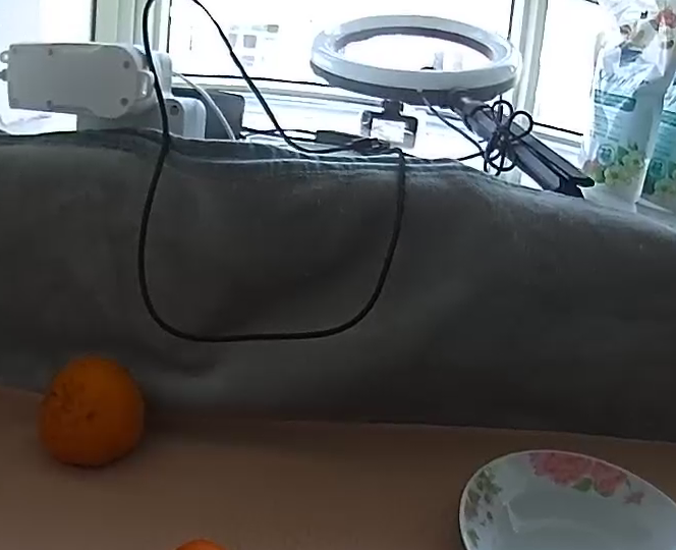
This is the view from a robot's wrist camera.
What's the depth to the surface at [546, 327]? ~421 millimetres.
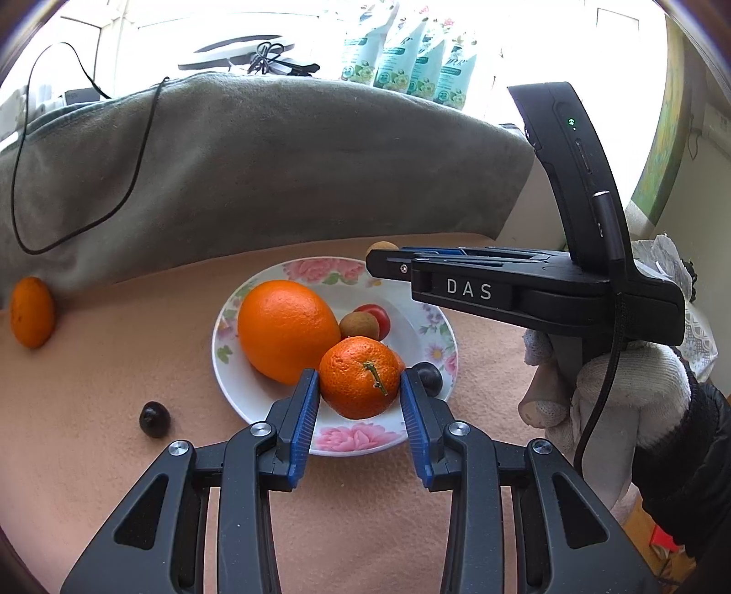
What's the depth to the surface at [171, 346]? ~190 millimetres.
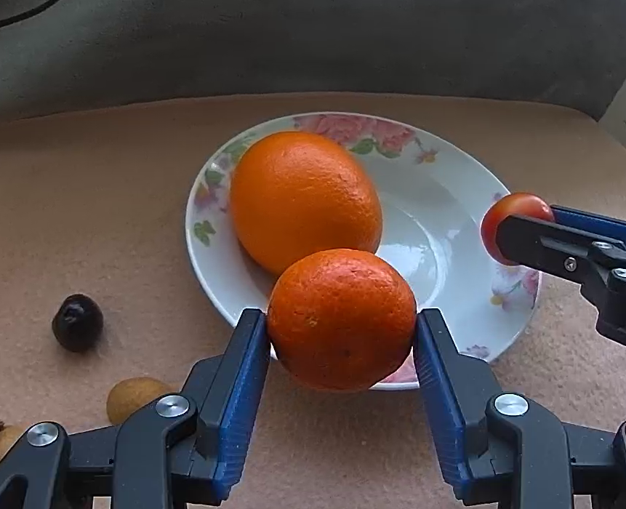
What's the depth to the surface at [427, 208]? ~256 millimetres.
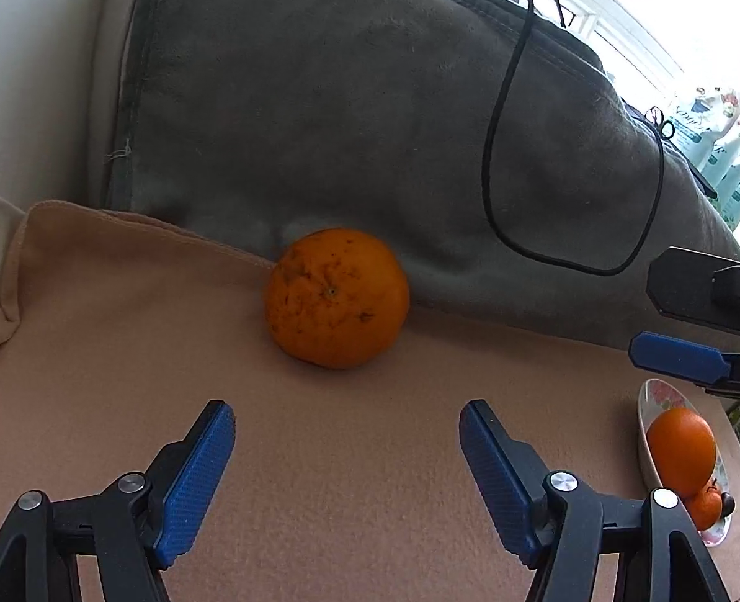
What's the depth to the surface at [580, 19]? ~706 millimetres.
